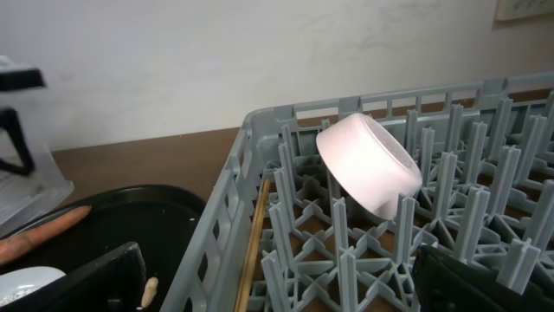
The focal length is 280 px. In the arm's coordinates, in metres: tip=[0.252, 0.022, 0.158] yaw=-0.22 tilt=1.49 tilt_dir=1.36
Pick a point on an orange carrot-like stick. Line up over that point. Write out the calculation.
Orange carrot-like stick: pixel (22, 242)
Going straight down, the gripper lands: below the picture
Error right in the picture ~ -0.367 m
Error up in the picture ~ 0.198 m
Picture right, in the arm's axes = (cos(yaw), sin(yaw)) = (cos(-0.22), sin(-0.22)) = (0.976, -0.218)
Picture up, in the arm's axes = (-sin(yaw), cos(yaw)) = (0.218, 0.976)
Move = error right * picture right + error up * picture up = -0.367 * (0.976, -0.218) + 0.198 * (0.218, 0.976) = (-0.315, 0.273) m
Goal = tip + move = (0.252, 0.022) + (-0.315, 0.273) = (-0.063, 0.295) m
Length of the move = sqrt((-0.315)**2 + 0.273**2) = 0.417 m
Lined up before moving (within 0.02 m)? 0.417 >= 0.02, so no
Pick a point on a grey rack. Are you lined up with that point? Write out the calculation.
Grey rack: pixel (481, 139)
Going straight down, the gripper lands: below the picture
Error right in the picture ~ 0.214 m
Error up in the picture ~ 0.214 m
Picture right, in the arm's axes = (cos(yaw), sin(yaw)) = (cos(-0.22), sin(-0.22)) = (0.976, -0.218)
Picture up, in the arm's axes = (-sin(yaw), cos(yaw)) = (0.218, 0.976)
Move = error right * picture right + error up * picture up = 0.214 * (0.976, -0.218) + 0.214 * (0.218, 0.976) = (0.256, 0.162) m
Goal = tip + move = (0.252, 0.022) + (0.256, 0.162) = (0.508, 0.184) m
Length of the move = sqrt(0.256**2 + 0.162**2) = 0.303 m
Lined up (within 0.02 m)? 0.303 >= 0.02, so no
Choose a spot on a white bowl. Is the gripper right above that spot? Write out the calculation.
White bowl: pixel (370, 164)
Going straight down, the gripper lands: below the picture
Error right in the picture ~ 0.074 m
Error up in the picture ~ 0.153 m
Picture right, in the arm's axes = (cos(yaw), sin(yaw)) = (cos(-0.22), sin(-0.22)) = (0.976, -0.218)
Picture up, in the arm's axes = (-sin(yaw), cos(yaw)) = (0.218, 0.976)
Move = error right * picture right + error up * picture up = 0.074 * (0.976, -0.218) + 0.153 * (0.218, 0.976) = (0.106, 0.133) m
Goal = tip + move = (0.252, 0.022) + (0.106, 0.133) = (0.358, 0.155) m
Length of the move = sqrt(0.106**2 + 0.133**2) = 0.170 m
Lined up (within 0.02 m)? 0.170 >= 0.02, so no
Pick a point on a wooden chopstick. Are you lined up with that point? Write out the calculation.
Wooden chopstick: pixel (248, 264)
Going straight down, the gripper lands: below the picture
Error right in the picture ~ -0.051 m
Error up in the picture ~ 0.118 m
Picture right, in the arm's axes = (cos(yaw), sin(yaw)) = (cos(-0.22), sin(-0.22)) = (0.976, -0.218)
Picture up, in the arm's axes = (-sin(yaw), cos(yaw)) = (0.218, 0.976)
Move = error right * picture right + error up * picture up = -0.051 * (0.976, -0.218) + 0.118 * (0.218, 0.976) = (-0.024, 0.126) m
Goal = tip + move = (0.252, 0.022) + (-0.024, 0.126) = (0.228, 0.148) m
Length of the move = sqrt((-0.024)**2 + 0.126**2) = 0.128 m
Lined up (within 0.02 m)? 0.128 >= 0.02, so no
